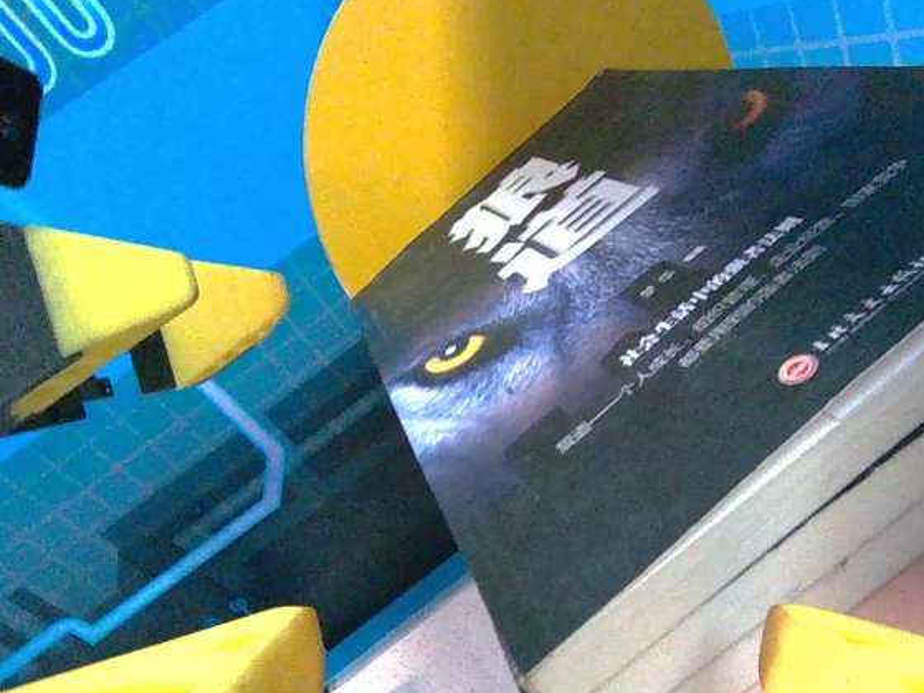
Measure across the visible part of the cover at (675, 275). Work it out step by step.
True span: about 14.3 cm
Endpoints: (433, 486), (917, 67)
Span in pixels = sqrt((917 - 433)^2 + (486 - 67)^2) = 640 px
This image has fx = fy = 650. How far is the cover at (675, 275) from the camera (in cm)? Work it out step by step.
Depth = focal length * true span / span in pixels = 650 * 14.3 / 640 = 14.5 cm
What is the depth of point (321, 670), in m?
0.093
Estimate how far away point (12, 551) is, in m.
0.625
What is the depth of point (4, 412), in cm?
17.6
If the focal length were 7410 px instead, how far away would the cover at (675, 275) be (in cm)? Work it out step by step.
Depth = focal length * true span / span in pixels = 7410 * 14.3 / 640 = 165.6 cm
